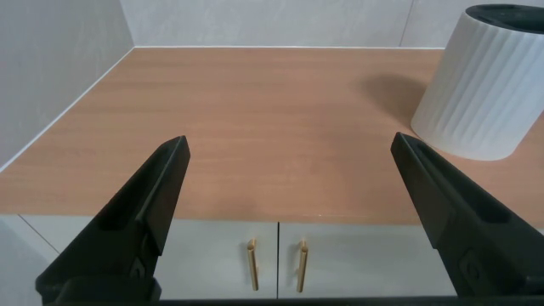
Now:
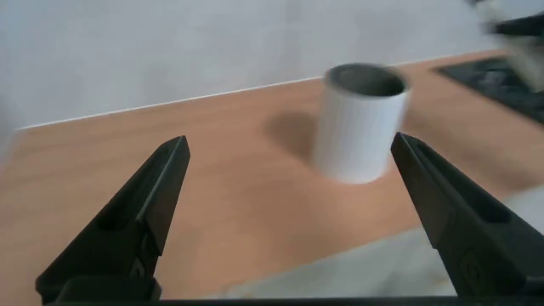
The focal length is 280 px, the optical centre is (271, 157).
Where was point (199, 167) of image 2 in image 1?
[283, 105]
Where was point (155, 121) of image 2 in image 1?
[249, 61]
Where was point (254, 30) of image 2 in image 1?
out of view
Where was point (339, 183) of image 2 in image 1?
[444, 152]
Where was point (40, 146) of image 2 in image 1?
[146, 64]
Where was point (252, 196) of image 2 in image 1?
[335, 142]
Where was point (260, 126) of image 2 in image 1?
[356, 82]
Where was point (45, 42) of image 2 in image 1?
out of view
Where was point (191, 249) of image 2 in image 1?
[259, 173]
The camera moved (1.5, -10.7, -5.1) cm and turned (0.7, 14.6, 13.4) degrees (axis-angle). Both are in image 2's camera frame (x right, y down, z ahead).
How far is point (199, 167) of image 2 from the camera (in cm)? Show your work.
Match in image 1: (283, 105)
Lens distortion: small
Without the rotation = (283, 105) rotated by (-0.7, -14.6, -13.4) degrees = (199, 114)
Disparity in y = 114 − 167 = -53 px
Pixels from centre = 114 − 157 = -43 px
Depth = (focal length × move down − pixels from centre × move ahead) / disparity = (280 × (-10.7) − (-43) × (-5.1)) / (-53) = (-2996 − 219.3) / (-53) = -3215.3 / (-53) = 60.7 cm
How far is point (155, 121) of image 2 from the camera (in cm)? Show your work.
Match in image 1: (249, 61)
Lens distortion: small
Without the rotation = (249, 61) rotated by (-0.7, -14.6, -13.4) degrees = (152, 76)
Disparity in y = 76 − 121 = -45 px
Pixels from centre = 76 − 157 = -81 px
Depth = (focal length × move down − pixels from centre × move ahead) / disparity = (280 × (-10.7) − (-81) × (-5.1)) / (-45) = (-2996 − 413.1) / (-45) = -3409.1 / (-45) = 75.8 cm
